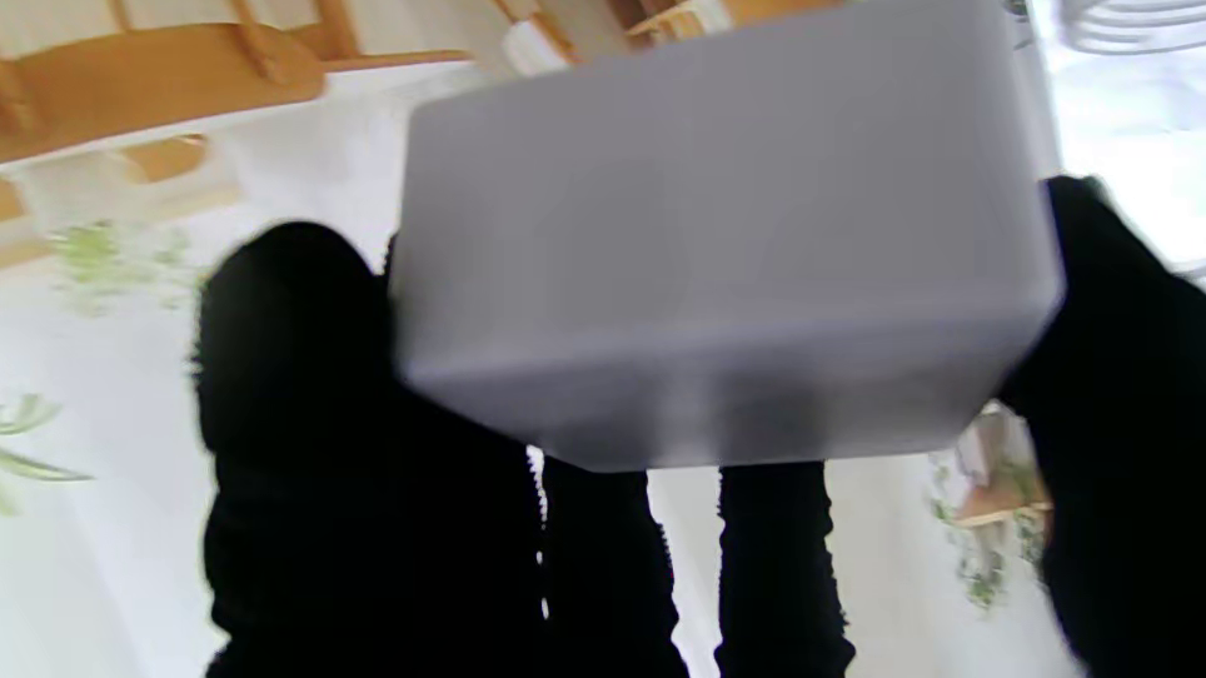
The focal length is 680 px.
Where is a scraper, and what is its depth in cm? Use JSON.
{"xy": [717, 232], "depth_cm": 6.2}
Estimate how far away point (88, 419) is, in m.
0.31
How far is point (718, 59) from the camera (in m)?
0.07
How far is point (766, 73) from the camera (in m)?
0.07
